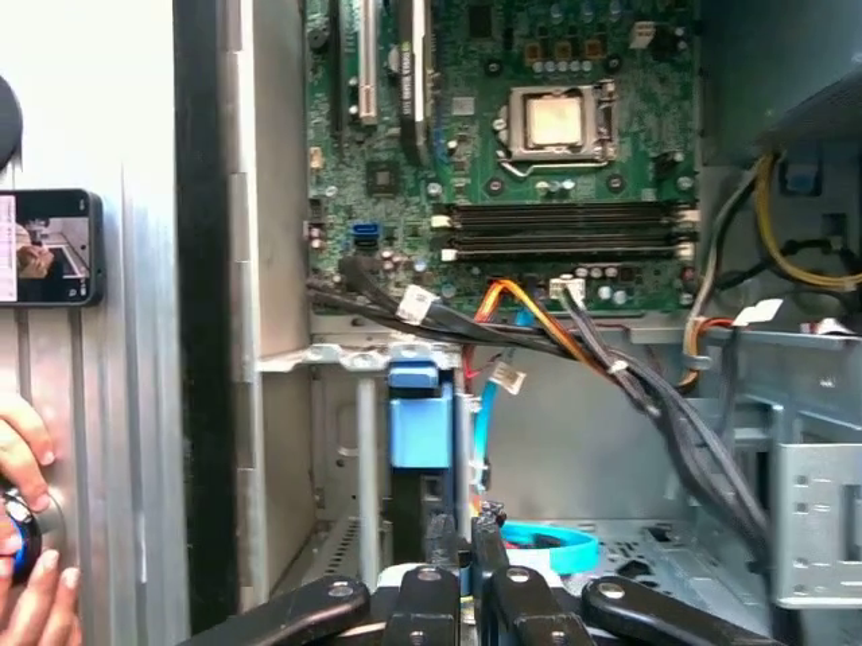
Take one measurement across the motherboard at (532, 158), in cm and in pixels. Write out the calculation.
Actual size ~ 24.5 cm
Opposite edges: (309, 158), (697, 158)
Size in pixels = 697 - 309 = 388 px
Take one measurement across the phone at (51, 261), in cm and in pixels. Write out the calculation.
Actual size ~ 7.8 cm
Opposite edges: (50, 191), (52, 306)
Size in pixels = sqrt((52 - 50)**2 + (306 - 191)**2) = 115 px
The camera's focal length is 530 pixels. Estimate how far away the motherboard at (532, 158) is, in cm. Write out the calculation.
Distance from the camera = focal length * actual size / size in pixels = 530 * 24.5 / 388 = 33.5 cm
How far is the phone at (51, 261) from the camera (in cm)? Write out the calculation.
Distance from the camera = focal length * actual size / size in pixels = 530 * 7.8 / 115 = 35.9 cm
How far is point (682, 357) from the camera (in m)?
0.34
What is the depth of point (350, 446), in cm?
36.0
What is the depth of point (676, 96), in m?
0.33
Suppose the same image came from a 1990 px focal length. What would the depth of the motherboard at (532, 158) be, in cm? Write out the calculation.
Distance from the camera = focal length * actual size / size in pixels = 1990 * 24.5 / 388 = 125.7 cm
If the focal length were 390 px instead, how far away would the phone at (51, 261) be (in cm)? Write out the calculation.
Distance from the camera = focal length * actual size / size in pixels = 390 * 7.8 / 115 = 26.5 cm
